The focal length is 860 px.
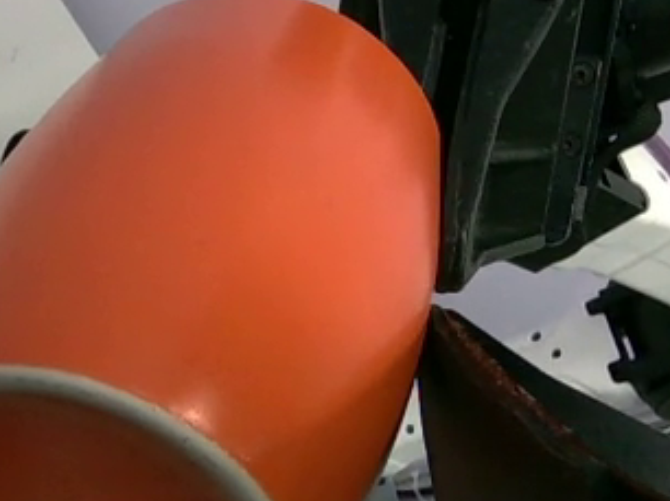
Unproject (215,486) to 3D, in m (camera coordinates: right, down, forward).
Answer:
(-0.014, 0.027, 0.097)

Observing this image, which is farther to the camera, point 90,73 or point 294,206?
point 90,73

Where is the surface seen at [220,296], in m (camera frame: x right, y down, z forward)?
(-0.014, 0.005, 0.102)

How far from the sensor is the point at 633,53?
302 millimetres

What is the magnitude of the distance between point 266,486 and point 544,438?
3.0 cm

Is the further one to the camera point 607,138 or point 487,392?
point 607,138

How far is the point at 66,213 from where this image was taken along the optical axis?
0.349 ft

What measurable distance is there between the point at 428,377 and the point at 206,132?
5.4cm

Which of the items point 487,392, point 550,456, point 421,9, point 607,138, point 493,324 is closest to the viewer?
point 550,456

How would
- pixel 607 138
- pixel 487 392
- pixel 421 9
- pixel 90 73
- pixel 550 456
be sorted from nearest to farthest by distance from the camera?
1. pixel 550 456
2. pixel 487 392
3. pixel 90 73
4. pixel 421 9
5. pixel 607 138

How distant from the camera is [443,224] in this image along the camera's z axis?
16.7cm

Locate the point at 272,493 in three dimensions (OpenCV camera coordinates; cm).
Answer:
(-0.7, 2.7, 9.8)

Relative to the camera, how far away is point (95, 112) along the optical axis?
0.125 metres

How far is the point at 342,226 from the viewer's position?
12.1 centimetres

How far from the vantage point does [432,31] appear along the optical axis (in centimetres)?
19.7

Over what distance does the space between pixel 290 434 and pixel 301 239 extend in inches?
1.03

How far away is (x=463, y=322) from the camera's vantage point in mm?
138

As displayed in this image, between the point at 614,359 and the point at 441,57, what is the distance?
0.422 m

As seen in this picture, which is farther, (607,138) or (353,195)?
(607,138)

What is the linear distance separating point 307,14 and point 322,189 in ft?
0.158

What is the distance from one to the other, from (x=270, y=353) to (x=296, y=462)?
0.043ft

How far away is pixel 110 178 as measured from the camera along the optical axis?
11.1 cm

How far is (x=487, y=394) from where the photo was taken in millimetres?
112
